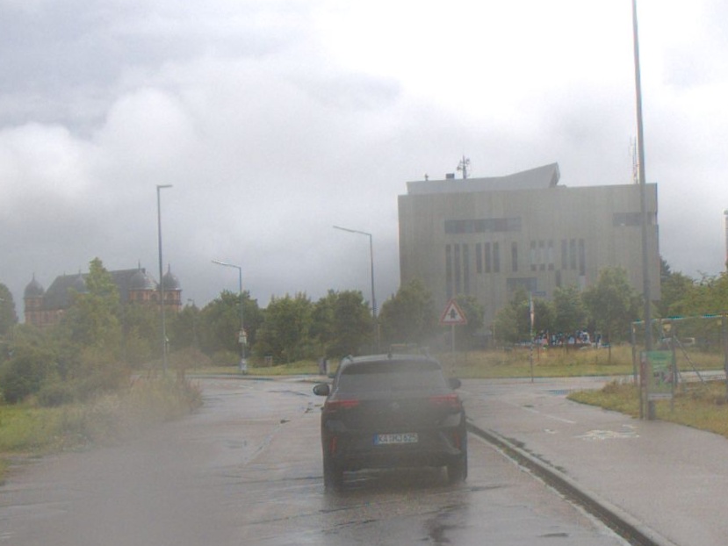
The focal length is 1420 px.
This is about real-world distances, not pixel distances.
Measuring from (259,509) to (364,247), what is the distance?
26.7 metres

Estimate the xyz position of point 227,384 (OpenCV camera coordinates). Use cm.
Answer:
(-157, 123, 1630)

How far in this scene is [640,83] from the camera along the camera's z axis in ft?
88.2

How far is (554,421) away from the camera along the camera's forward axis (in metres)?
27.5

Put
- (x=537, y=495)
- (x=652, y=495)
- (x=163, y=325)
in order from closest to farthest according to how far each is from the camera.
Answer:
1. (x=652, y=495)
2. (x=537, y=495)
3. (x=163, y=325)

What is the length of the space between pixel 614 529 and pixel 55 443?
16.9 m

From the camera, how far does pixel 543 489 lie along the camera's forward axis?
618 inches

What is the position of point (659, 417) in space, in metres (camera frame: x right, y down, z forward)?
(5.57, 2.61, 26.52)

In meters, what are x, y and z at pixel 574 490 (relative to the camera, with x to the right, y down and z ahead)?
(2.34, 2.30, 15.56)

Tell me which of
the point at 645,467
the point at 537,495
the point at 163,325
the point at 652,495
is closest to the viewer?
the point at 652,495

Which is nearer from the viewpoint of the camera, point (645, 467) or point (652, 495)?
point (652, 495)

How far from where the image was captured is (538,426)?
26284mm

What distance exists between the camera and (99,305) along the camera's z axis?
56.6 m

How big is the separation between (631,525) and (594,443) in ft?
29.9

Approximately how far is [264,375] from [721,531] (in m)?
6.55

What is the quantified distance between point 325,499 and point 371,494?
56cm

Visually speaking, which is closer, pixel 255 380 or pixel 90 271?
pixel 255 380

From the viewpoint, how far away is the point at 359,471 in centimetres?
1634

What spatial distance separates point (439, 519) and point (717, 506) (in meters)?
4.16

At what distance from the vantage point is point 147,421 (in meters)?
36.5

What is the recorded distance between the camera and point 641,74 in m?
26.8

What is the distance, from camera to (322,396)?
53.5 ft
